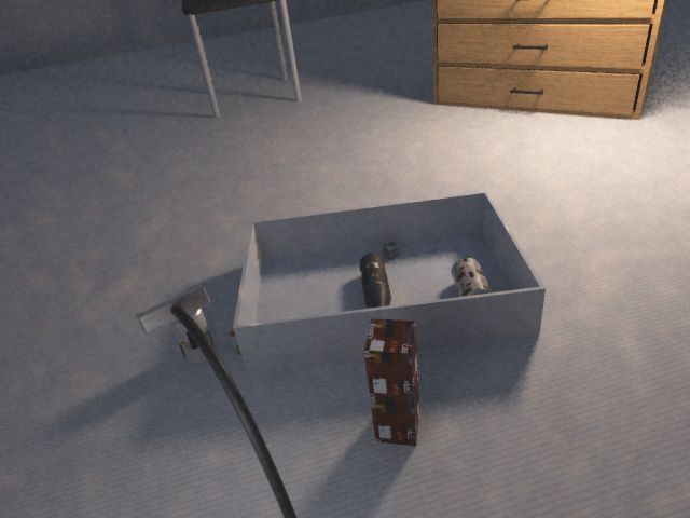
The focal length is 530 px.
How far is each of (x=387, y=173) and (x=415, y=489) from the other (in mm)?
1120

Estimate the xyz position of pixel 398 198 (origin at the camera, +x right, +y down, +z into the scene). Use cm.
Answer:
(16.1, -18.4, 160.7)

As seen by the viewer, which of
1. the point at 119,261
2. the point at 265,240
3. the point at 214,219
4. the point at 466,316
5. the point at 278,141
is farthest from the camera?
the point at 278,141

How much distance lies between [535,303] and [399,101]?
148.9cm

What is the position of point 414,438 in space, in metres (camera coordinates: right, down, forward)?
(0.116, 0.299, 0.887)

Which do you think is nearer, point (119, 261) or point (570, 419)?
point (570, 419)

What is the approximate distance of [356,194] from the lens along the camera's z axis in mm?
1654

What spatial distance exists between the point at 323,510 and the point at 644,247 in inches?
38.07

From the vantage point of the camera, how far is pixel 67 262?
1516mm

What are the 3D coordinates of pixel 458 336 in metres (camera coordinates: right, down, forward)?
(0.228, 0.154, 1.065)

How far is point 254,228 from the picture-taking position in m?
1.349

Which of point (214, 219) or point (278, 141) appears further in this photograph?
point (278, 141)

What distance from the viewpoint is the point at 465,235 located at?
1395 mm

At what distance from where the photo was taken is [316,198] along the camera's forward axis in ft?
5.466

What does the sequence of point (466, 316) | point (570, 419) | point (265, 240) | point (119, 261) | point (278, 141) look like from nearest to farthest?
point (570, 419) → point (466, 316) → point (265, 240) → point (119, 261) → point (278, 141)

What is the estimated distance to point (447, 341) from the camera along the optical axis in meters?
1.072

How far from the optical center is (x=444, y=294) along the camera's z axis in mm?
1211

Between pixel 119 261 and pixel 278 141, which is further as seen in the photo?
pixel 278 141

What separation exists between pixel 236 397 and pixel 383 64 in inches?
100.48

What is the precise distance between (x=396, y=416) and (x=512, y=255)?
1.610ft

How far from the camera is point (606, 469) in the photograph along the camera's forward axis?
82.6cm

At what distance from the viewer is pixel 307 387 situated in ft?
3.385

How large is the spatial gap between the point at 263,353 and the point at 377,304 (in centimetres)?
26.0
